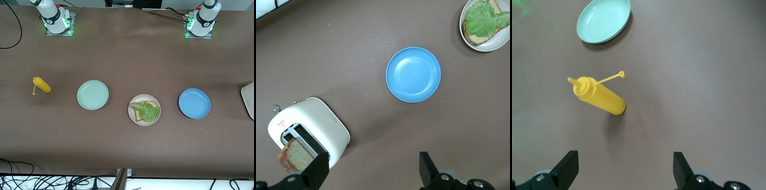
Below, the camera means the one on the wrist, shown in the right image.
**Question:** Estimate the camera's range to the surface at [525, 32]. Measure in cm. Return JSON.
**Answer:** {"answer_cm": 70.2}

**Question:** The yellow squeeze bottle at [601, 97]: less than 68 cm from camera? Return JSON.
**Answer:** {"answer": true}

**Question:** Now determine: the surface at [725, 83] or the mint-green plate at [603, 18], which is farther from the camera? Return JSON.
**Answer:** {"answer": "mint-green plate at [603, 18]"}

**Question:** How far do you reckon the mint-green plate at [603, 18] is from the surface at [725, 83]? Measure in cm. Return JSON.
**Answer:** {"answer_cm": 43.5}

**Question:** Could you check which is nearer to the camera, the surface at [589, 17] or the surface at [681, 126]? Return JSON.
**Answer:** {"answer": "surface at [681, 126]"}

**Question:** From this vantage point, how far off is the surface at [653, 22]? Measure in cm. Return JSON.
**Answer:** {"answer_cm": 47.8}

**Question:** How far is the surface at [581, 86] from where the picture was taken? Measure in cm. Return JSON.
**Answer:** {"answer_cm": 28.9}

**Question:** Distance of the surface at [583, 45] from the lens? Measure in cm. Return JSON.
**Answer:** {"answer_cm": 54.9}

